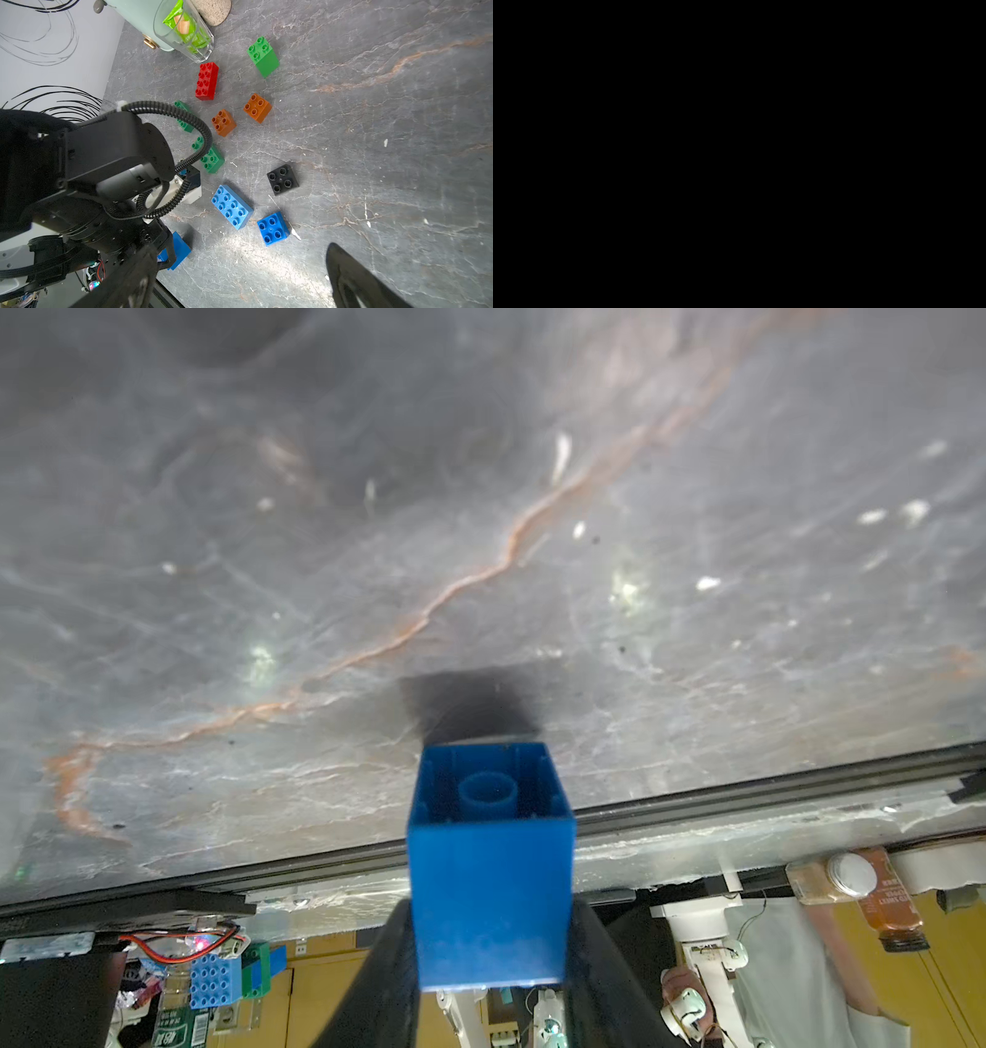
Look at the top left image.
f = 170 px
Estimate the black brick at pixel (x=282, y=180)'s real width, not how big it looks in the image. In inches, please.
about 1.4 inches
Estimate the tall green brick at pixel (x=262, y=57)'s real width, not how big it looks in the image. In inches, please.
about 1.3 inches
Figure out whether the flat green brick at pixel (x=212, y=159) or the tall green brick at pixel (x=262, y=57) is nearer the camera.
the tall green brick
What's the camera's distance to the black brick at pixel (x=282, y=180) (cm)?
about 23.2 centimetres
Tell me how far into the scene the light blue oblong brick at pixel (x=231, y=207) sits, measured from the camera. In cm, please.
about 26.0 centimetres
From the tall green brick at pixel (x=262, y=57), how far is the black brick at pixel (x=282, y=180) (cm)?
about 17.0 centimetres
